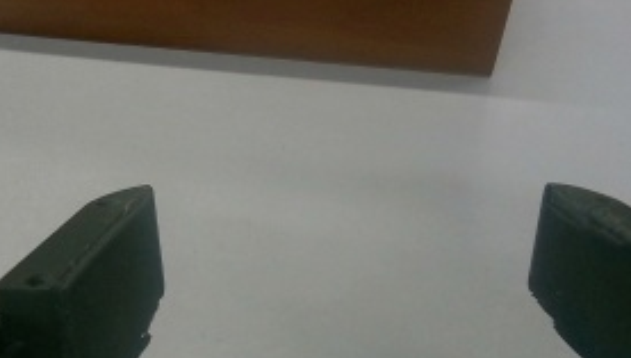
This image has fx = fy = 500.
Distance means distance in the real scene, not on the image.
Question: What's the spatial distance between the point at (588, 302) and the point at (171, 185)? Tell me briefly.
Answer: 14.1 cm

Question: When you look at this picture and think about how far things are from the camera, which would you say is nearer, the point at (171, 185) or the point at (142, 21)? Tell me briefly.
Answer: I'd say the point at (171, 185).

Question: The point at (479, 245) to the point at (87, 149), how far? Tell me briefly.
Answer: They're about 15.1 cm apart.

Question: What distance separates the point at (281, 201) from the camera? Tell me briefly.
Answer: Around 17.4 cm.

Question: For the point at (481, 176) and the point at (588, 302), whose distance to the camera is larger? Tell me briefly.
Answer: The point at (481, 176) is further.

